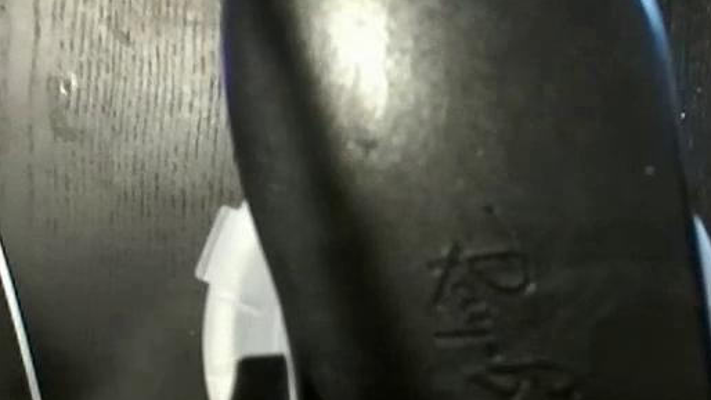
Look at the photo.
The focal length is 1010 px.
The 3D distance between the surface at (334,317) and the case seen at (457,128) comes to 0.03 meters.
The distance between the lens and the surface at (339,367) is 0.15 meters.
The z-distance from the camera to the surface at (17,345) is 0.42 meters.
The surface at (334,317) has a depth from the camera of 0.15 meters.
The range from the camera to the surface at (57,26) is 0.44 meters.
